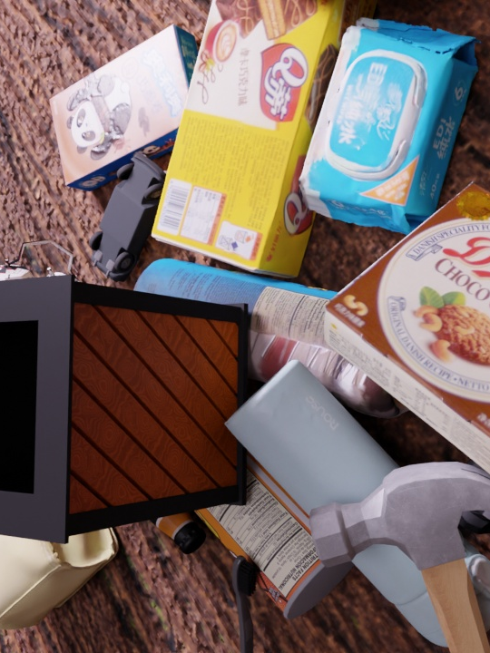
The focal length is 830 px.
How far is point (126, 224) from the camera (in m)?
0.700
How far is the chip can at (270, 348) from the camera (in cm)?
61.5
